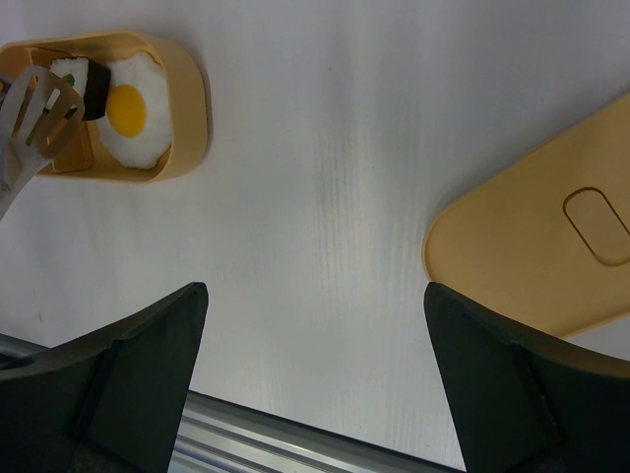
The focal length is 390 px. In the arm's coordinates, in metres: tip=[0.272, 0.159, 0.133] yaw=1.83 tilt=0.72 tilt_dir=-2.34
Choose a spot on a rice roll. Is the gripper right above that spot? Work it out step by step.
Rice roll: pixel (89, 78)
Spot straight below the gripper: (392, 225)
Gap right in the image ≈ -0.228 m
Gap up in the image ≈ 0.102 m
Image right, in the arm's axes = (cos(yaw), sin(yaw)) = (cos(1.83), sin(1.83)) = (-0.256, 0.967)
Image up, in the arm's axes = (-sin(yaw), cos(yaw)) = (-0.967, -0.256)
Move = gap right · image right + gap up · image up = -0.228 · (-0.256, 0.967) + 0.102 · (-0.967, -0.256) = (-0.040, -0.247) m
New position = tip + move = (0.272, 0.159) + (-0.040, -0.247) = (0.232, -0.088) m
Length of the move = √((-0.040)² + (-0.247)²) = 0.250 m
Lined up (within 0.02 m)? 0.250 ≥ 0.02, so no
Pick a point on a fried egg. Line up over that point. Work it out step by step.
Fried egg: pixel (134, 127)
Spot straight below the gripper: (392, 225)
Gap right in the image ≈ -0.204 m
Gap up in the image ≈ 0.065 m
Image right, in the arm's axes = (cos(yaw), sin(yaw)) = (cos(1.83), sin(1.83)) = (-0.256, 0.967)
Image up, in the arm's axes = (-sin(yaw), cos(yaw)) = (-0.967, -0.256)
Move = gap right · image right + gap up · image up = -0.204 · (-0.256, 0.967) + 0.065 · (-0.967, -0.256) = (-0.011, -0.214) m
New position = tip + move = (0.272, 0.159) + (-0.011, -0.214) = (0.261, -0.055) m
Length of the move = √((-0.011)² + (-0.214)²) = 0.214 m
Lined up to begin with (within 0.02 m)? 0.214 ≥ 0.02, so no
